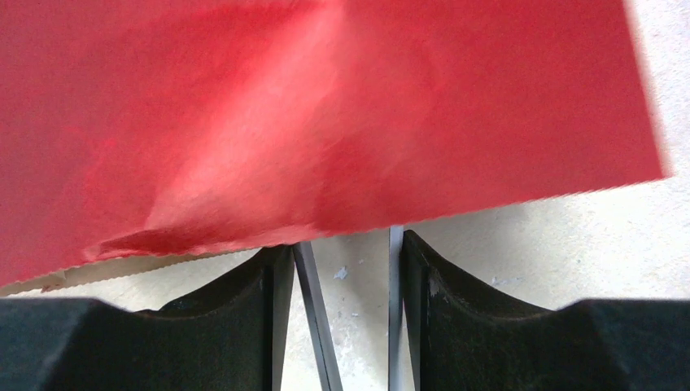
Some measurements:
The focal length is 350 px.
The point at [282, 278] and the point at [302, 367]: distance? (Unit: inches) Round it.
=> Approximately 4 in
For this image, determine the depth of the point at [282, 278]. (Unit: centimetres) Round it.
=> Approximately 11 cm
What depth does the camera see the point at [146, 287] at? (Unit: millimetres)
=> Approximately 195 mm
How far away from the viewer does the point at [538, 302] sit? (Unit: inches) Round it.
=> Approximately 7 in
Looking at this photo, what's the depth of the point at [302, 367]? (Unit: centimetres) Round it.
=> Approximately 19 cm
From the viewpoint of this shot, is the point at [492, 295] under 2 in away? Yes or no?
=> No
